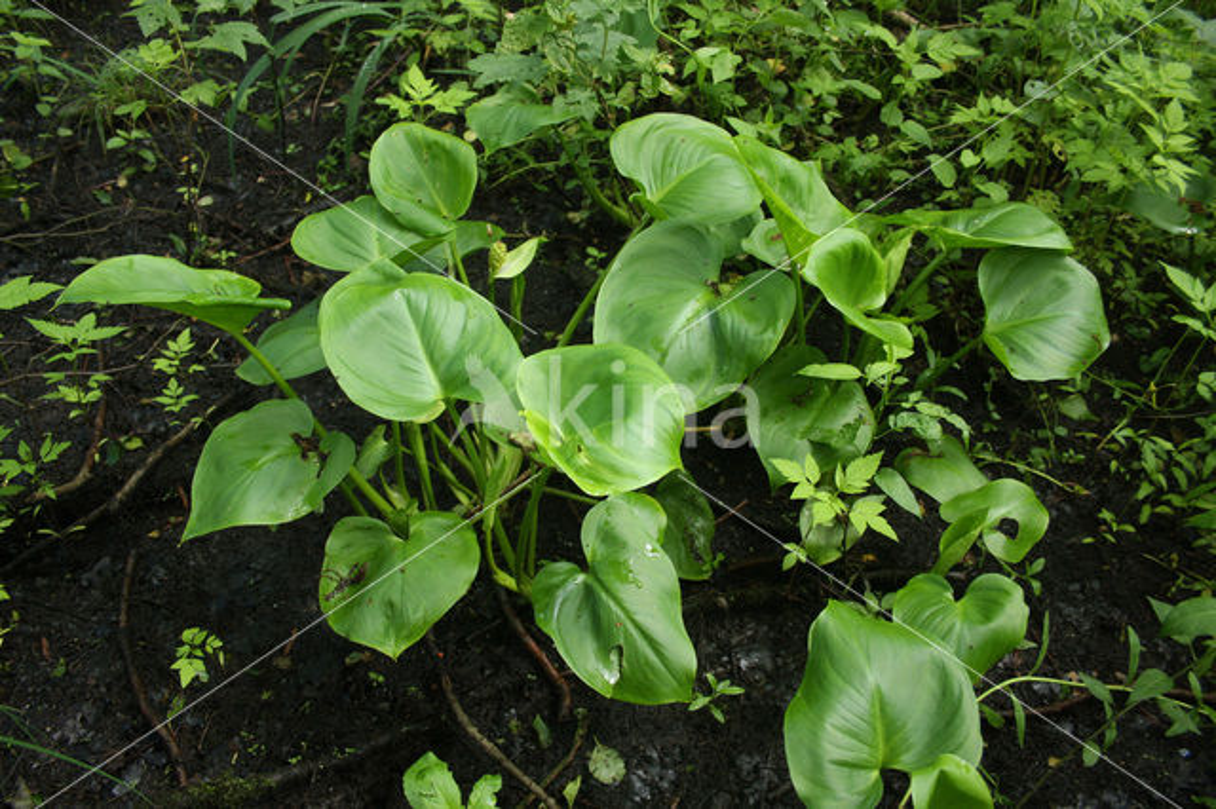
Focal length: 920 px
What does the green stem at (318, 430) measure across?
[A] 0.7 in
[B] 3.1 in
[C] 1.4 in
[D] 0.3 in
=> [D]
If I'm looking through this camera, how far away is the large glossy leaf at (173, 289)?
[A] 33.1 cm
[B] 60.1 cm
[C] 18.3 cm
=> [B]
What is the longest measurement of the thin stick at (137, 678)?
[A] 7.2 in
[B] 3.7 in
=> [A]
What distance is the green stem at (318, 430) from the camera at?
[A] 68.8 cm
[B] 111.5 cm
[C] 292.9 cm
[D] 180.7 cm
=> [A]
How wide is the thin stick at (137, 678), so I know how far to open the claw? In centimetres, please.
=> 0.6 cm.
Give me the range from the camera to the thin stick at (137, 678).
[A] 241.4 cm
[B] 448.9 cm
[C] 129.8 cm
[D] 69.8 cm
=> [D]
